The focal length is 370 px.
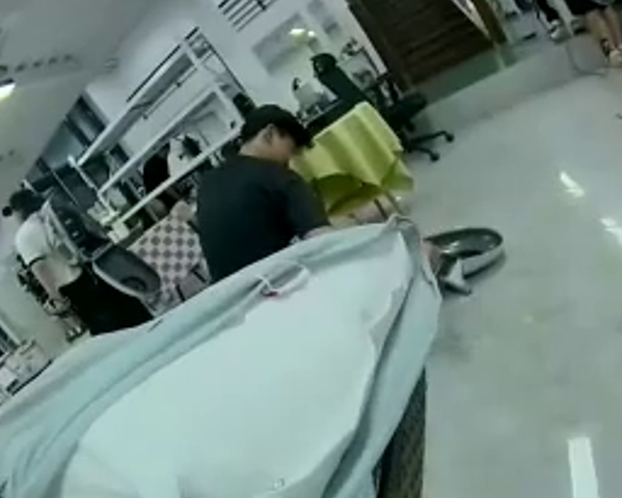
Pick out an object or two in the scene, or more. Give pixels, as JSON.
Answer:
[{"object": "glossy floor", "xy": [606, 312]}, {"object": "pale blue pillowcase", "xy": [229, 382]}]

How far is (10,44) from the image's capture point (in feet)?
8.02

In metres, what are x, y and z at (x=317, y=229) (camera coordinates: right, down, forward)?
(0.020, -0.060, 1.181)

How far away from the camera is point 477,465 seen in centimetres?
86.3

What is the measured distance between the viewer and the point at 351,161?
1898mm

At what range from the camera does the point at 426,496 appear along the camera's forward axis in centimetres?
83.9

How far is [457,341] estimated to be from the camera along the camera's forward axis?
1292 mm

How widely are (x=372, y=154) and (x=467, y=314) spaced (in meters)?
0.91

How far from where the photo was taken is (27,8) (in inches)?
89.13

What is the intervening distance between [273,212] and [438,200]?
4.804 ft

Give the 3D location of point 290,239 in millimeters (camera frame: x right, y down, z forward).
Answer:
(-67, -33, 1265)

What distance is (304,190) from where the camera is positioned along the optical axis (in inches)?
49.47

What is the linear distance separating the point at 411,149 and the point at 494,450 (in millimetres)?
2896

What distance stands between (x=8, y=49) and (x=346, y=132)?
10.143 ft

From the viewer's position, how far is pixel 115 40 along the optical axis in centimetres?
370.4
